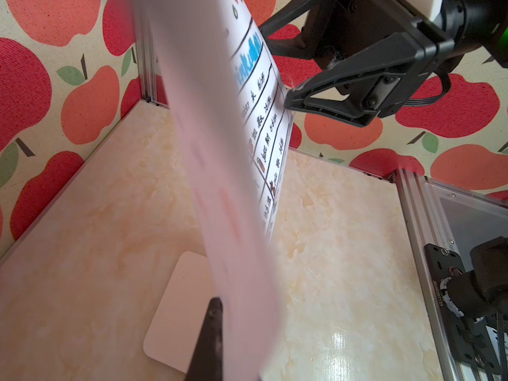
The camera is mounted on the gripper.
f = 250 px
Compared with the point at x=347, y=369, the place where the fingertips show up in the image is higher.
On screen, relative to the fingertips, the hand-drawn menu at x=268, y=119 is higher.
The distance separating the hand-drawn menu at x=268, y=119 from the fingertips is 0.101 metres.
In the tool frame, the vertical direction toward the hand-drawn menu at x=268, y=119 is up.
